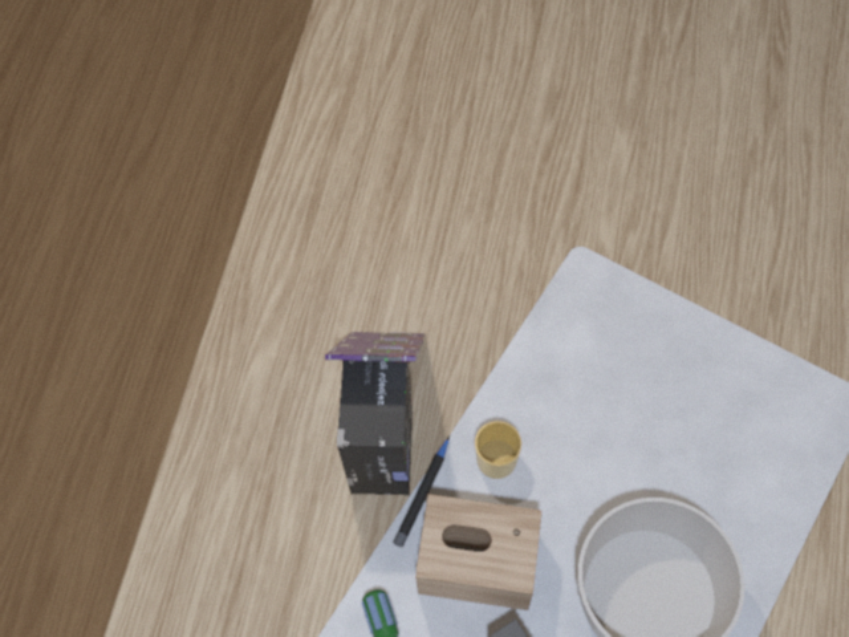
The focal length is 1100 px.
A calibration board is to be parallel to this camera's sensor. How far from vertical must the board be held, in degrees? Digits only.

64

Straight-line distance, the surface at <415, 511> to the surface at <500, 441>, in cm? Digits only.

10

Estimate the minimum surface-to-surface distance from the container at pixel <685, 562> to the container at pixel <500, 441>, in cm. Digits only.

8

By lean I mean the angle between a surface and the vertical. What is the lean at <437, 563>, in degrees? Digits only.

90

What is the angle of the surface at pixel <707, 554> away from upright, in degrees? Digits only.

10

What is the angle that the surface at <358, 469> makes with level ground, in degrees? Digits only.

90

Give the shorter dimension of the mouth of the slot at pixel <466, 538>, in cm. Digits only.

2

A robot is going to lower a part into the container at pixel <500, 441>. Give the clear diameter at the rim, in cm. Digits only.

4

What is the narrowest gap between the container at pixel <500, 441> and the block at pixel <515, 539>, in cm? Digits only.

4

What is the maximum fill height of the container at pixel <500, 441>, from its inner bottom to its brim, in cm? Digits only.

4

